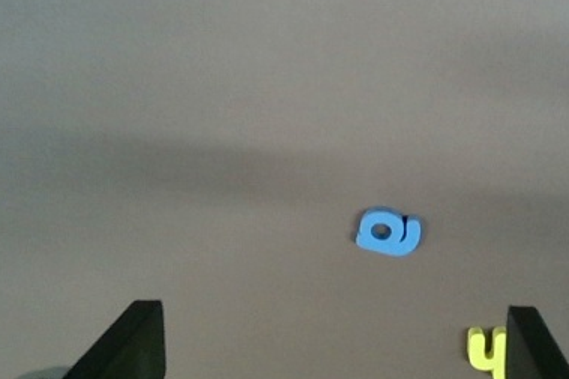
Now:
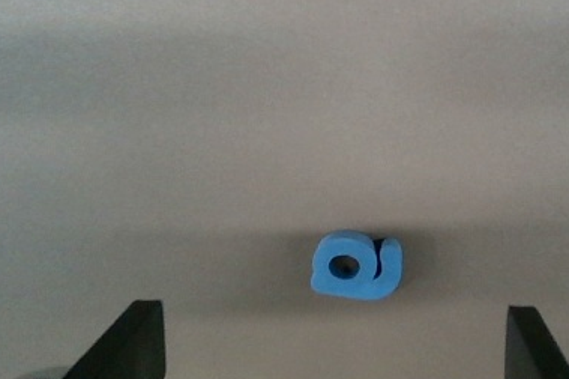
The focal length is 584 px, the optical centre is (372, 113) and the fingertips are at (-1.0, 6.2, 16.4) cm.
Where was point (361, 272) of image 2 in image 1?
[392, 236]
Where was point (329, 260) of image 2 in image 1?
[371, 226]
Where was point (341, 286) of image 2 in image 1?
[378, 244]
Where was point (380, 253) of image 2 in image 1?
[406, 225]
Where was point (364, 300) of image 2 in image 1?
[391, 255]
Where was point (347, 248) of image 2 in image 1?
[384, 219]
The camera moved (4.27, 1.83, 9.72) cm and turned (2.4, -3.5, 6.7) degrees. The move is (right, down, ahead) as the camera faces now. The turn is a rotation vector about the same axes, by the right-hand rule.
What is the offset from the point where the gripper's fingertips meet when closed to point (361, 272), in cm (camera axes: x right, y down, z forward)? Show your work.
In image 1: (392, 236)
Lens distortion: small
With the camera's turn undone = (392, 236) rotated by (-2.4, 3.5, -6.7) degrees = (444, 257)
Shift in x = 444 - 361 = 83 px
Pixels from centre = 444 - 372 = 72 px
Depth = (focal length * move right - pixels from centre * move ahead) / shift = (584 * 4.27 - 72 * 9.72) / 83 = (2493.68 - 699.84) / 83 = 1793.84 / 83 = 21.6 cm
Right of the camera = (x - centre x) * depth / focal length = (361 - 372) * 21.6 / 584 = -0.4 cm
Down from the camera = (y - centre y) * depth / focal length = (272 - 113) * 21.6 / 584 = 5.9 cm
From the fingertips = (right, down, depth) - fingertips = (-0.4, 5.9, 21.6) - (-1.0, 6.2, 16.4) = (0.6, -0.3, 5.2) cm
Between the fingers? no
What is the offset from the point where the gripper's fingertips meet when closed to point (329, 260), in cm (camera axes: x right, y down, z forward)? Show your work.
In image 1: (371, 226)
Lens distortion: small
With the camera's turn undone = (371, 226) rotated by (-2.4, 3.5, -6.7) degrees = (422, 249)
Shift in x = 422 - 329 = 93 px
Pixels from centre = 422 - 372 = 50 px
Depth = (focal length * move right - pixels from centre * move ahead) / shift = (584 * 4.27 - 50 * 9.72) / 93 = (2493.68 - 486) / 93 = 2007.68 / 93 = 21.6 cm
Right of the camera = (x - centre x) * depth / focal length = (329 - 372) * 21.6 / 584 = -1.6 cm
Down from the camera = (y - centre y) * depth / focal length = (260 - 113) * 21.6 / 584 = 5.4 cm
From the fingertips = (right, down, depth) - fingertips = (-1.6, 5.4, 21.6) - (-1.0, 6.2, 16.4) = (-0.6, -0.8, 5.2) cm
Between the fingers? no
